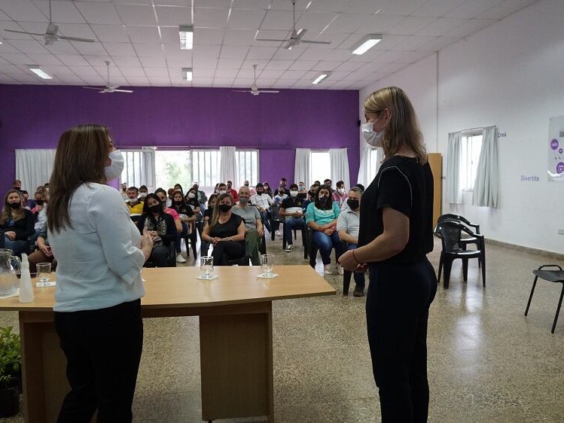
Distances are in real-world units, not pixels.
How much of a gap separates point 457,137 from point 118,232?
30.6ft

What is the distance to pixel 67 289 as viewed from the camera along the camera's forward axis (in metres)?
1.65

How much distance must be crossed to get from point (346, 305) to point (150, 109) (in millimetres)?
11183

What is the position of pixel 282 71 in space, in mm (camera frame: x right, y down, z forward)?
(-1, -3705, 11992)

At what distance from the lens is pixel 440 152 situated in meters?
10.6

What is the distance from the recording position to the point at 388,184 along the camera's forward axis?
1629 millimetres

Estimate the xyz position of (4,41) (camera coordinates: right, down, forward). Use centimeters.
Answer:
(-542, -332, 892)

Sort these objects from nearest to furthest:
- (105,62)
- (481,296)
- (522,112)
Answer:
1. (481,296)
2. (522,112)
3. (105,62)

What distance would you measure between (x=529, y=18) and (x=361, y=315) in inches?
243

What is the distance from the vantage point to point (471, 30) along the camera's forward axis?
28.9 feet

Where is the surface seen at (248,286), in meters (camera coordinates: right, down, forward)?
(-0.18, 0.41, 2.51)

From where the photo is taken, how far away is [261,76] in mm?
12613

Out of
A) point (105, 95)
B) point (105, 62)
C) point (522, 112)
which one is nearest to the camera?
point (522, 112)

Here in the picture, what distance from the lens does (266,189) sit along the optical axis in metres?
11.9

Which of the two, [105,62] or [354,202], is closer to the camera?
[354,202]

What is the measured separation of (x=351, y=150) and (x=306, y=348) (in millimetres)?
12126

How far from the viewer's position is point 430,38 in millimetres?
9295

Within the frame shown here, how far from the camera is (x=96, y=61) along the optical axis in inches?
418

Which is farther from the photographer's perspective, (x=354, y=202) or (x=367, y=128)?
(x=354, y=202)

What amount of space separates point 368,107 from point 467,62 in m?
8.68

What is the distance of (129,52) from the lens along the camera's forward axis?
9.95 m

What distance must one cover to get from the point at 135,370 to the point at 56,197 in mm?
728
